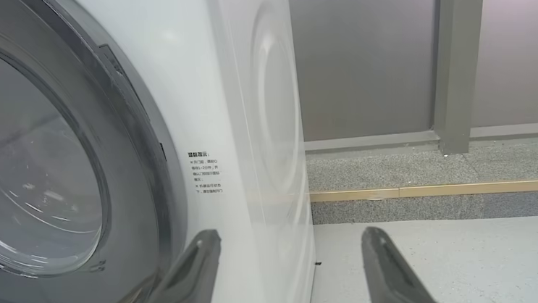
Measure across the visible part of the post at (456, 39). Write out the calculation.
Real size ≈ 13.1 cm
Opposite edges: (436, 39), (478, 41)
Size in pixels = √((478 − 436)² + (41 − 39)²) = 42 px
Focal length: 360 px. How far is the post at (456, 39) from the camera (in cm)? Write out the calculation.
Depth = focal length × real size / size in pixels = 360 × 13.1 / 42 = 112.3 cm
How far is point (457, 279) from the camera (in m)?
0.879
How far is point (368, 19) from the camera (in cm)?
121.2
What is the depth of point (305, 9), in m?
1.216
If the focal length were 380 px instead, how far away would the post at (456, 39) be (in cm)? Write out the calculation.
Depth = focal length × real size / size in pixels = 380 × 13.1 / 42 = 118.5 cm
